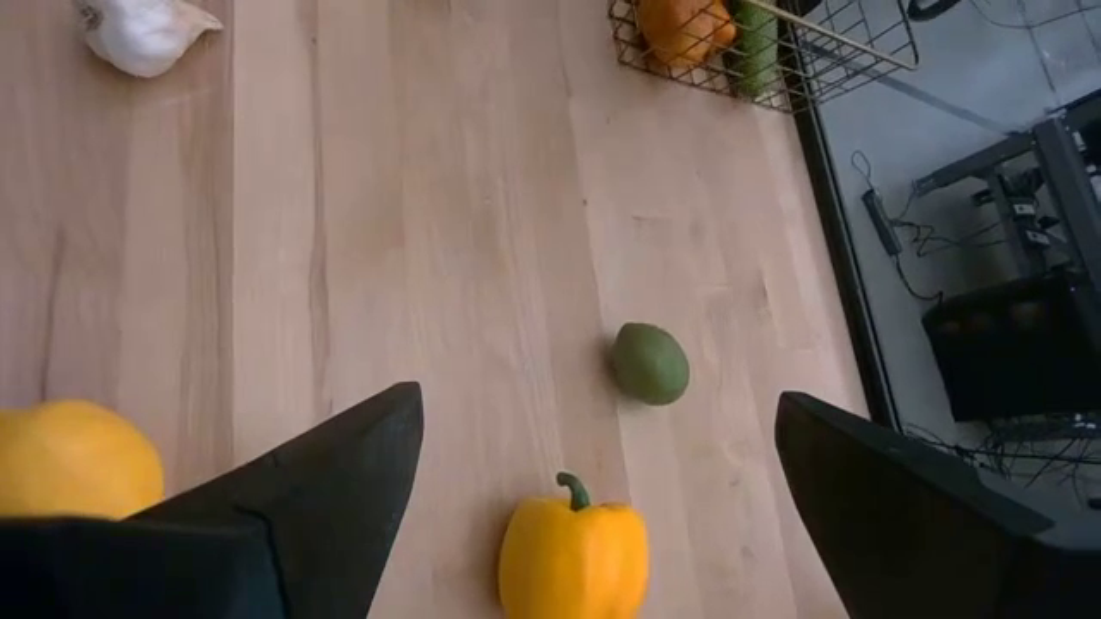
teleop here, will the green fruit at pixel (x=647, y=353) fit between the pads at 0.95 inches open?
Options: No | Yes
No
Given the yellow pepper at pixel (x=575, y=557) and the green fruit at pixel (x=647, y=353), return the one farther from the camera.
Options: the green fruit | the yellow pepper
the green fruit
Checking: how far is the garlic bulb from my camera right now?
Options: 17 inches | 28 inches | 6 inches | 11 inches
11 inches
